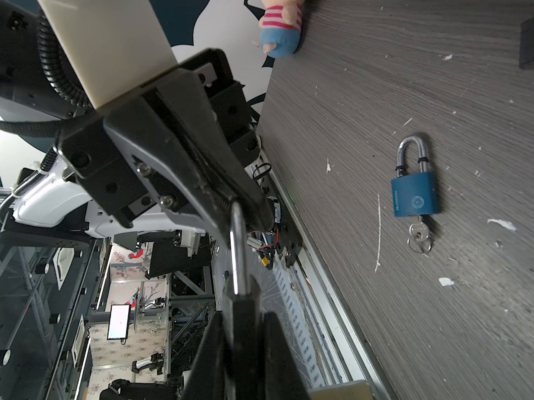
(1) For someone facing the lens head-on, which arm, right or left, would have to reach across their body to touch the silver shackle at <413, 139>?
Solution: right
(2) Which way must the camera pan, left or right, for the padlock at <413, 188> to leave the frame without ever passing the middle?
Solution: left
